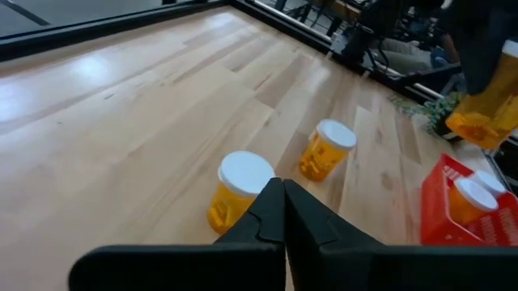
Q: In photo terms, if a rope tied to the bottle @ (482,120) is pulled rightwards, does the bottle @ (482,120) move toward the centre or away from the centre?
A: away from the centre
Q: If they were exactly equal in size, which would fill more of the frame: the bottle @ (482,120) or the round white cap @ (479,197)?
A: the bottle
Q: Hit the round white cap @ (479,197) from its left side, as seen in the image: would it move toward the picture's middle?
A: no
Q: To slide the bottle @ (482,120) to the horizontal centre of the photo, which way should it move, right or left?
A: left
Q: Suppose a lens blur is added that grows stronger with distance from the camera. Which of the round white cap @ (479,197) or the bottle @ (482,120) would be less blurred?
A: the bottle
